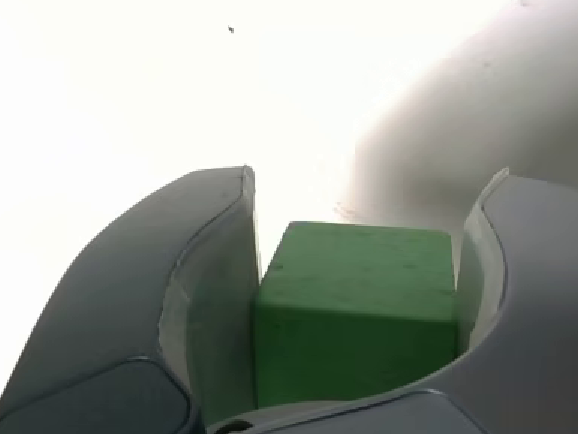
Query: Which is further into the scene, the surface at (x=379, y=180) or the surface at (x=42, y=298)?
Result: surface at (x=42, y=298)
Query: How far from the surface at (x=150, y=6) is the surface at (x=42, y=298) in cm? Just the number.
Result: 16.5
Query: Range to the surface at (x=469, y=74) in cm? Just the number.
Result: 23.4
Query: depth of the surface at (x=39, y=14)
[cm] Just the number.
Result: 25.6
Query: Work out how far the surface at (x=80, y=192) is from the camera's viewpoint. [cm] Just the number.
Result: 28.2
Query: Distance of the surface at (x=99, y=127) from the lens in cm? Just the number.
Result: 26.9
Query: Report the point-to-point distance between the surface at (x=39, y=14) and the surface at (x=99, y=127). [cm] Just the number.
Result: 5.6
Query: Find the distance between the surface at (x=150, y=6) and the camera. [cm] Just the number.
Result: 24.6
